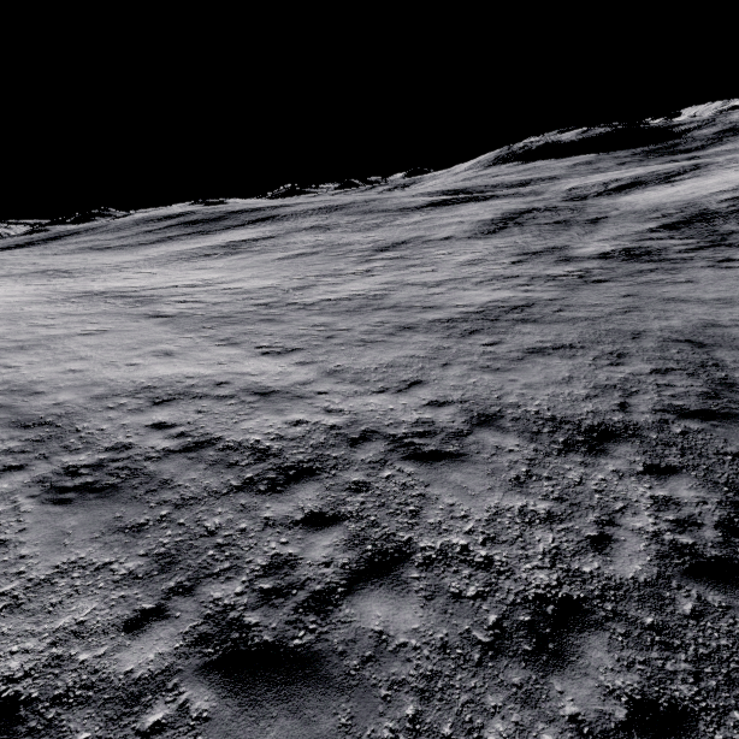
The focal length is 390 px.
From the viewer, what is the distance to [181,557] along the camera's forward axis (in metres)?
5.11

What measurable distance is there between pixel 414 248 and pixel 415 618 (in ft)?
88.0

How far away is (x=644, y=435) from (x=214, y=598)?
312 inches

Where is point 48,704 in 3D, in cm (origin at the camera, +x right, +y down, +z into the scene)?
(-303, 316, 364)

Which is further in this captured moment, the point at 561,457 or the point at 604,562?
the point at 561,457

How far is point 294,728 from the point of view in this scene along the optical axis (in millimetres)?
3621

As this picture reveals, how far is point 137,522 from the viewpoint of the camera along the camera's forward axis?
18.3 feet

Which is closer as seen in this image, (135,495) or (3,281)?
(135,495)

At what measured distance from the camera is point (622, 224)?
94.9 feet

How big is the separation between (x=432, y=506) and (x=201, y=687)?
3.59m

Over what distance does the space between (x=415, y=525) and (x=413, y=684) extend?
198 cm

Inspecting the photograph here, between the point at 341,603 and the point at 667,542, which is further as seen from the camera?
the point at 667,542

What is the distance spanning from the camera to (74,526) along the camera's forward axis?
5.46 metres

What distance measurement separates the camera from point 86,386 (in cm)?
908

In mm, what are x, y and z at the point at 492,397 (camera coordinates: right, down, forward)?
(2856, 647, 8997)

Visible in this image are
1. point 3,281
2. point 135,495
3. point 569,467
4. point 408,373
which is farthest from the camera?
point 3,281

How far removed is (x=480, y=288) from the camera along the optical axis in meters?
17.4

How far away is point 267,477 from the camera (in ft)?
21.4

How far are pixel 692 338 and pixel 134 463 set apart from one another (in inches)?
567

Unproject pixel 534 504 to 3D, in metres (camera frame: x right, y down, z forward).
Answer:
(2.57, 2.10, 6.07)

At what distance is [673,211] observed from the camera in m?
29.8

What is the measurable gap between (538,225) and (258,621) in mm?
34367

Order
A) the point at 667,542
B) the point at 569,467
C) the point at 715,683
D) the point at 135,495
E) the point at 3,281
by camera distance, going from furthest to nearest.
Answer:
the point at 3,281
the point at 569,467
the point at 135,495
the point at 667,542
the point at 715,683
